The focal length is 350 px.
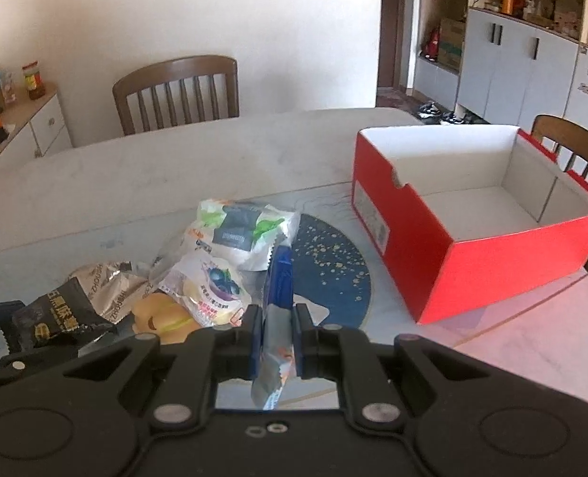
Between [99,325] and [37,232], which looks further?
[37,232]

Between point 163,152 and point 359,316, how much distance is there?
1.513ft

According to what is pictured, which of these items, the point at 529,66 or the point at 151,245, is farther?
the point at 529,66

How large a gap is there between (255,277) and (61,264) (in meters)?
0.258

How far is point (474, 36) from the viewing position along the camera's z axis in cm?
201.9

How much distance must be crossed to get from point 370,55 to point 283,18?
0.404 metres

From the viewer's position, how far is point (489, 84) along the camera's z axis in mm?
2060

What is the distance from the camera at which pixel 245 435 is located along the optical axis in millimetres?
52

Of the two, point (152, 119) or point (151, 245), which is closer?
point (151, 245)

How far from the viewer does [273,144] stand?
1.988 ft

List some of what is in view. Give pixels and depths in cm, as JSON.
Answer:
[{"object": "yellow toy", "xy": [165, 318], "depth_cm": 27.5}, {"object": "red box", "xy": [518, 270], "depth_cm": 30.2}, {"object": "round blue mat", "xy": [328, 279], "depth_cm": 37.2}]

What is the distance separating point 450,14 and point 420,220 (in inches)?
119.22

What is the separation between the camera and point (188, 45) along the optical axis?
1100 mm

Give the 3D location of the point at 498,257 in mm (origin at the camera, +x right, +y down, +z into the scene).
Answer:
(181, 18, 274)

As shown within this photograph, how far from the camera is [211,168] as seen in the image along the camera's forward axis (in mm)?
547

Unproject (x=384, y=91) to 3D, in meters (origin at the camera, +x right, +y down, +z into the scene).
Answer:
(0.871, -1.389, 3.074)

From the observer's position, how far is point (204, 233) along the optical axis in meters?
0.386

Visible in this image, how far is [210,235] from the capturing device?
38.6cm
